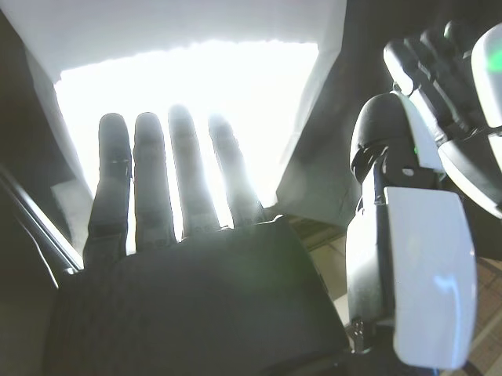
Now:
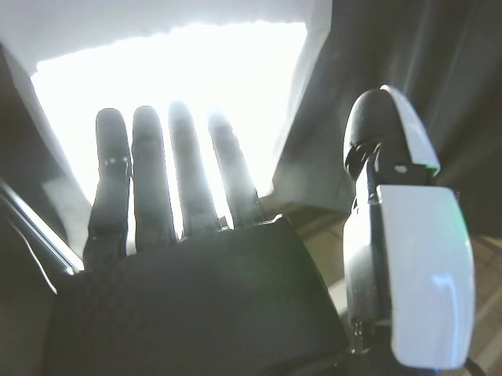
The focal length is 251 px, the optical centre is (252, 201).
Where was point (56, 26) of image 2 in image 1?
[81, 37]
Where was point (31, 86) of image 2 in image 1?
[53, 92]
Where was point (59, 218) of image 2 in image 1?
[65, 218]
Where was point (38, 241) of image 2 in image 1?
[46, 242]
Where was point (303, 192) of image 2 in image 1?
[307, 204]
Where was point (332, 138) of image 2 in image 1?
[338, 153]
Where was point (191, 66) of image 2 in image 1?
[206, 79]
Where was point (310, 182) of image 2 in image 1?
[314, 195]
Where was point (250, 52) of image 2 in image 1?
[263, 68]
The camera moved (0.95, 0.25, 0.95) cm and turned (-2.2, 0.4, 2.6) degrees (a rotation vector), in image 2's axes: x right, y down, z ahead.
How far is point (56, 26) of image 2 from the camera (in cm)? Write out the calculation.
In image 1: (81, 37)
Lens distortion: too large to triangulate
Depth by eye: about 30.2 cm
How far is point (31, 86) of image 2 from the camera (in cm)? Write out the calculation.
In image 1: (53, 92)
Lens distortion: too large to triangulate
Depth by eye: about 33.5 cm
